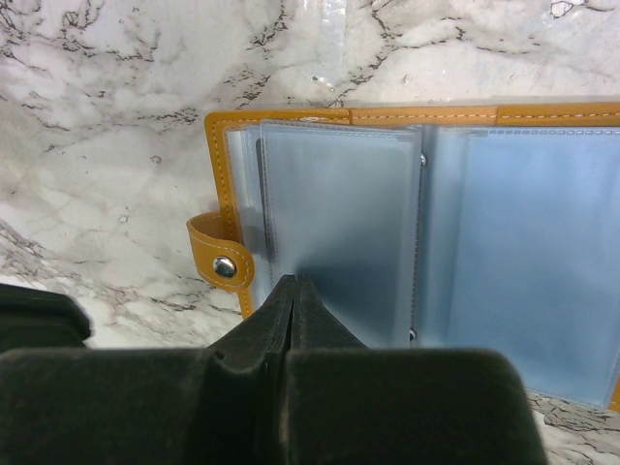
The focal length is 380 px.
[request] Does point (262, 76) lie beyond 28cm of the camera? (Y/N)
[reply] N
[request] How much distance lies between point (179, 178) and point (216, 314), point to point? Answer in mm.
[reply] 73mm
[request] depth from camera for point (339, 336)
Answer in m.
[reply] 0.086m
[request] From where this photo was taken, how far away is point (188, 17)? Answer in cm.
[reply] 13.5cm
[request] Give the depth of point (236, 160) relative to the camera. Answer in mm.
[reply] 145mm
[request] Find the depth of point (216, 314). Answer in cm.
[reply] 19.7cm
